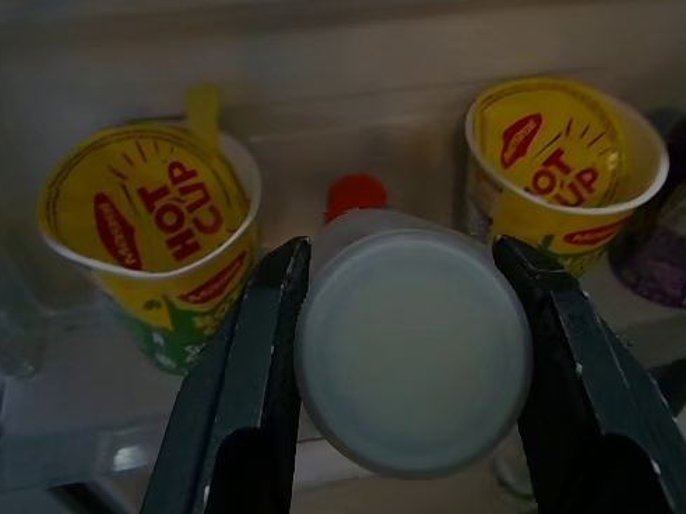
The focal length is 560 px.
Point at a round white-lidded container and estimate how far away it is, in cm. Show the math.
Position in the image: (412, 358)
Edges: (384, 472), (444, 230)
Apparent span = sqrt((444 - 384)^2 + (472 - 230)^2) = 249 px
Actual span: about 3.8 cm
Depth = focal length * actual span / apparent span = 560 * 3.8 / 249 = 8.5 cm
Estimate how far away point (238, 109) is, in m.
0.254
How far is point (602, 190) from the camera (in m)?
0.271
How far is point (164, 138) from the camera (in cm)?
24.2
